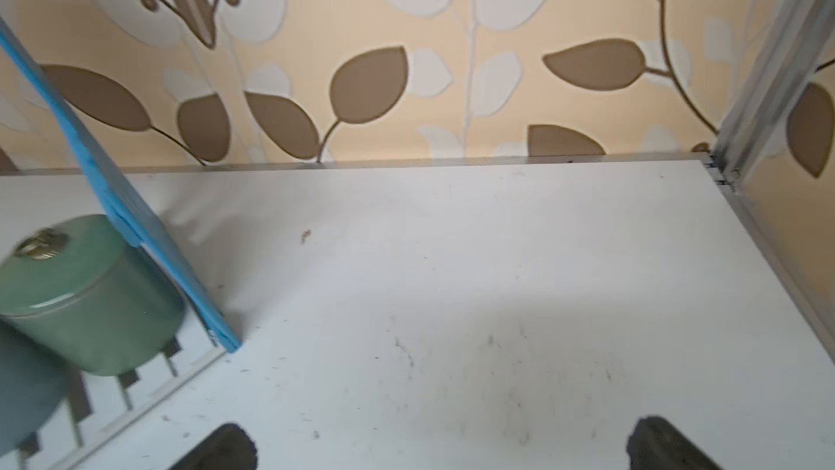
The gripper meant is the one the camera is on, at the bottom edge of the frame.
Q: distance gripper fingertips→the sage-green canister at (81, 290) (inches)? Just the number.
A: 10.8
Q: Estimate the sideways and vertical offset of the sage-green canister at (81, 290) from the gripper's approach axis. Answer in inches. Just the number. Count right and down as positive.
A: [-8.9, 2.3]
